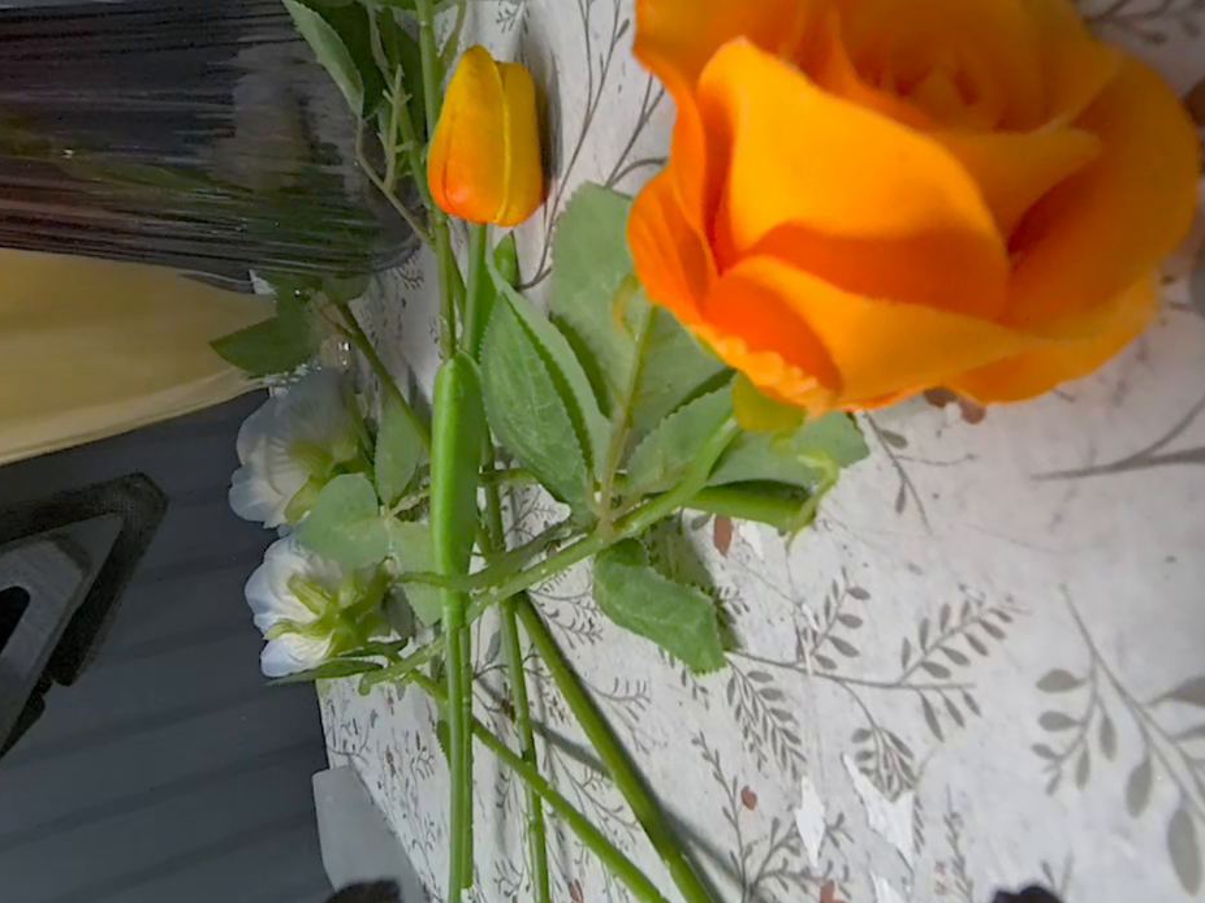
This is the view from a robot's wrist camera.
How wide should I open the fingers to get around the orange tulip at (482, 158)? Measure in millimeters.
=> 28
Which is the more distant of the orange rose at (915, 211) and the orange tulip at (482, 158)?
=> orange tulip
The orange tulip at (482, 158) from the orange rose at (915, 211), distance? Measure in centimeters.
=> 17.8
